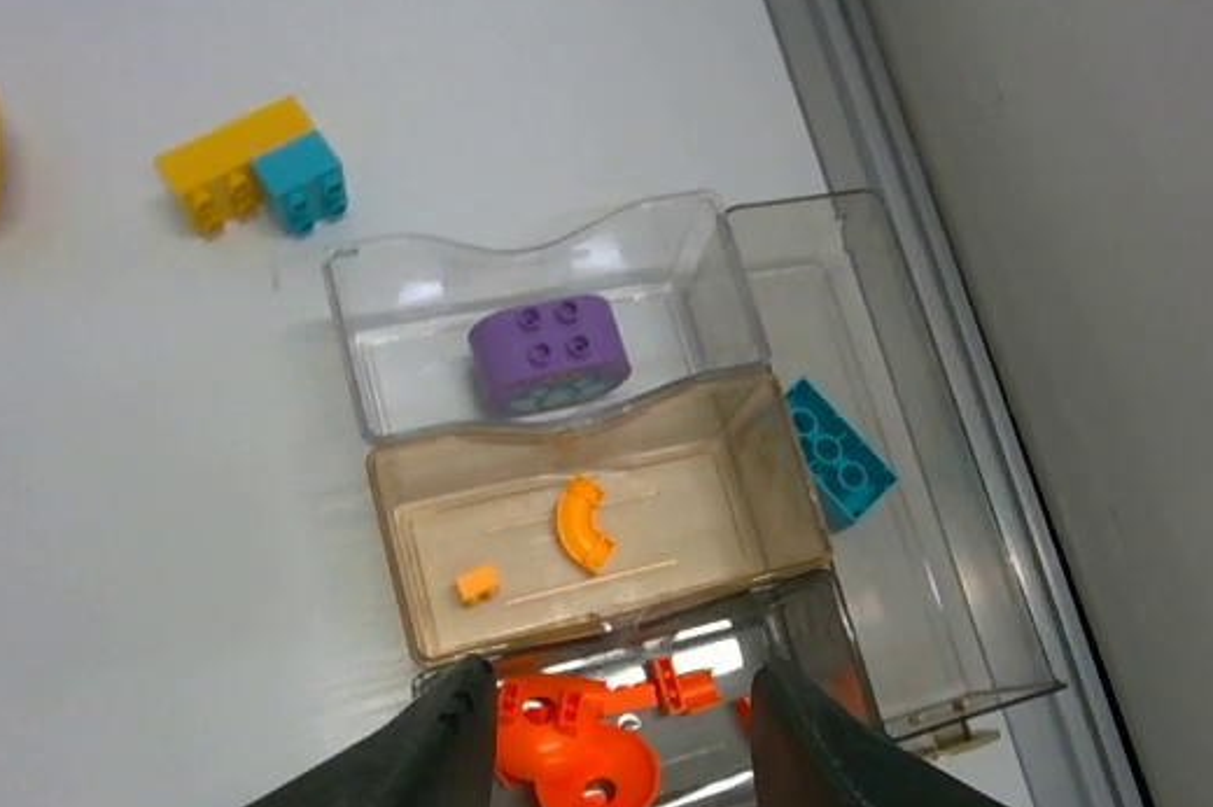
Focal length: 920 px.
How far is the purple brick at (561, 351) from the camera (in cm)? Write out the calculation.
Physical size ≈ 5.9 cm
Edges: (479, 373), (619, 336)
Size in pixels = √((619 − 479)² + (373 − 336)²) = 145 px
Distance = focal length × physical size / size in pixels = 920 × 5.9 / 145 = 37.4 cm
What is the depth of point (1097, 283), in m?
0.432
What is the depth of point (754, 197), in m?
0.454
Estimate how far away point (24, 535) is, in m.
0.350
